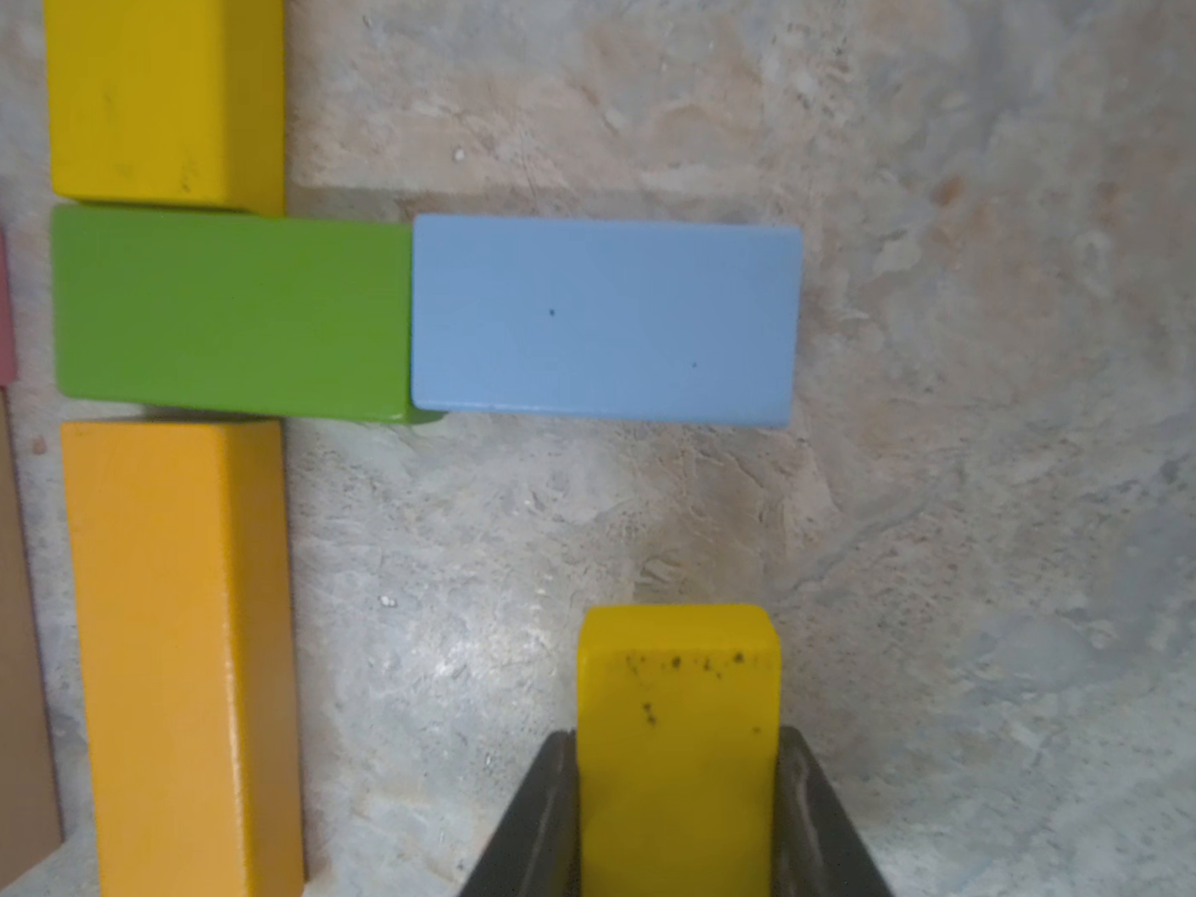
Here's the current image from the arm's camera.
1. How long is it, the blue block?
Roughly 6.1 centimeters at its longest.
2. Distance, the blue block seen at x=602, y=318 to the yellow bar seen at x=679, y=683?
Somewhere around 5.2 centimeters.
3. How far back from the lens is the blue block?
9.0 centimeters from the camera.
